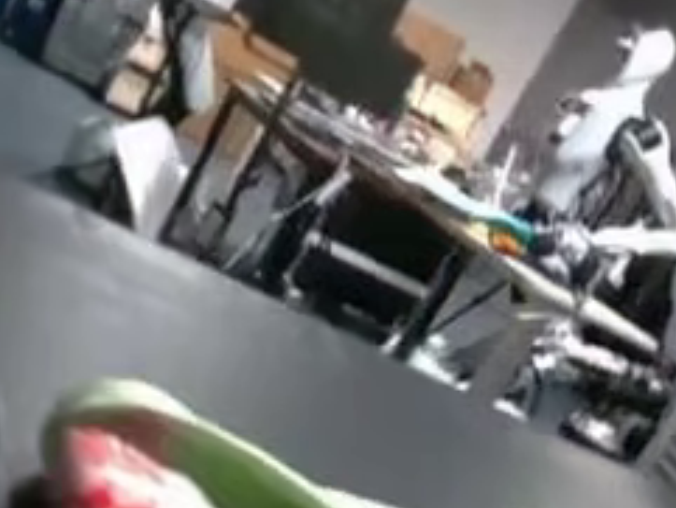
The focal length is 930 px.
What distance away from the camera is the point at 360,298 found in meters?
4.263

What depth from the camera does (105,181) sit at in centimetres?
347.4

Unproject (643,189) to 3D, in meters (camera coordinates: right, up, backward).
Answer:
(0.885, 0.182, -2.910)

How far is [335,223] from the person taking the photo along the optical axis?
4274mm

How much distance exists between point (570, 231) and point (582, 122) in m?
0.393

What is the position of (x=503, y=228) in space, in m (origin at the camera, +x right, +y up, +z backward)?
(0.343, 0.049, -2.061)

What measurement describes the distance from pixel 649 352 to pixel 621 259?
3.420 feet

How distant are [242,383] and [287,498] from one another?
7.94 inches

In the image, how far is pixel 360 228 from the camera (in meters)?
4.260

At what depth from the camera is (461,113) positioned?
715.0 cm

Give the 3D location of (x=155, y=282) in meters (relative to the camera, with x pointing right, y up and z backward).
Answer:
(-0.114, -0.018, -0.563)

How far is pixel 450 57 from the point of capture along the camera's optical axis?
23.439ft

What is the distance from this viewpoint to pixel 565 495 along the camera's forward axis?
626 mm

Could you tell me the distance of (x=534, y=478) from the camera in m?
0.622

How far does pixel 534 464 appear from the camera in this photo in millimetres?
656
